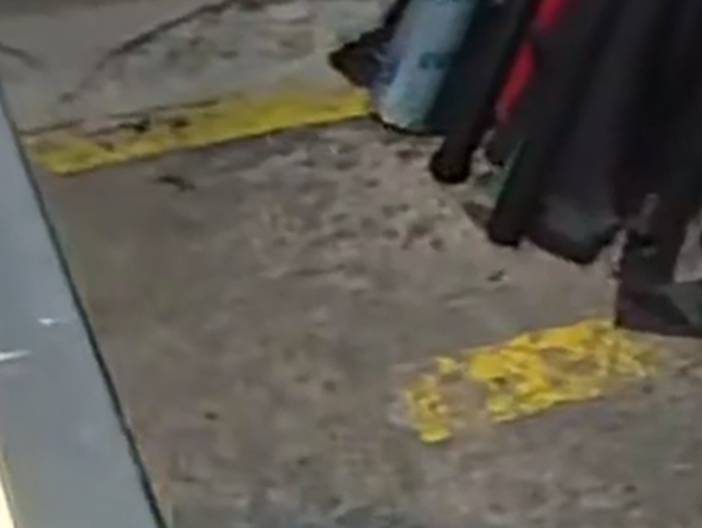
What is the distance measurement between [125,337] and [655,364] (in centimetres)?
72.4

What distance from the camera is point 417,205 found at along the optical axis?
210.5 cm

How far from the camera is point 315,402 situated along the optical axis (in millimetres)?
1758

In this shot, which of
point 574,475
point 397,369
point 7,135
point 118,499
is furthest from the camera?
point 397,369

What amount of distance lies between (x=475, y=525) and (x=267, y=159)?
0.83m

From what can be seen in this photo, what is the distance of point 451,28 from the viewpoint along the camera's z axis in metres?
2.30

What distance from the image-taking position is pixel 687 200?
6.537ft

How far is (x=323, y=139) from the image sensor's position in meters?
2.23

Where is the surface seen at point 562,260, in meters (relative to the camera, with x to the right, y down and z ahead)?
(0.328, -0.006, 2.001)

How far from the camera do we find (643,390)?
176.2 centimetres

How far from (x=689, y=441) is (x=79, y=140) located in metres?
1.15

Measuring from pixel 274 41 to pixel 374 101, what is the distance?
8.21 inches

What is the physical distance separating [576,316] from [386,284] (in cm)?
28.9

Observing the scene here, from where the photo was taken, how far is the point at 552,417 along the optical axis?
1.72 meters

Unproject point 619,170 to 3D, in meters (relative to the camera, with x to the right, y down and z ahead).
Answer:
(0.411, -0.145, 1.972)

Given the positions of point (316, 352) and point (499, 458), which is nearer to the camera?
point (499, 458)

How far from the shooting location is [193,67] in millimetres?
2317

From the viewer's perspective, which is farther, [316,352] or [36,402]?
[316,352]

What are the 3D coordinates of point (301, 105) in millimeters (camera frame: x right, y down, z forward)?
(-85, -278, 2311)

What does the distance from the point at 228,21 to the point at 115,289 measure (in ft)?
2.30

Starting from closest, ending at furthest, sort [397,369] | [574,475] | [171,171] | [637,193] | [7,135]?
[7,135]
[574,475]
[397,369]
[637,193]
[171,171]

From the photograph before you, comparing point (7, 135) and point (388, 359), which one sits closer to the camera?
point (7, 135)

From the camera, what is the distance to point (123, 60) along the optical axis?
226.5 cm
